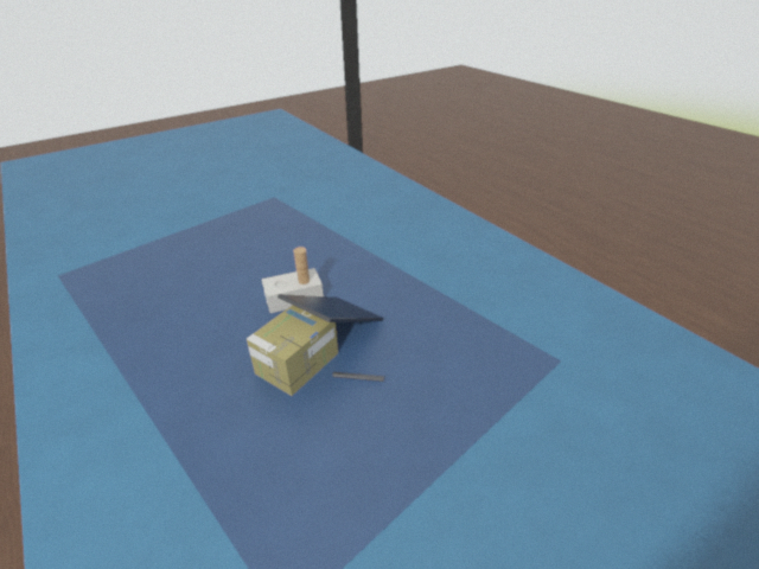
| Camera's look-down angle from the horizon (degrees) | 36 |
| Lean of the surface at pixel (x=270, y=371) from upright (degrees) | 0 |
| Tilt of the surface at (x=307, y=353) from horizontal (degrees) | 90 |
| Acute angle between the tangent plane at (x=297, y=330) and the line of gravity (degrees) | 90 |
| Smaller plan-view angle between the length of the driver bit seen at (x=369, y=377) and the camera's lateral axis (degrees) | 8 |
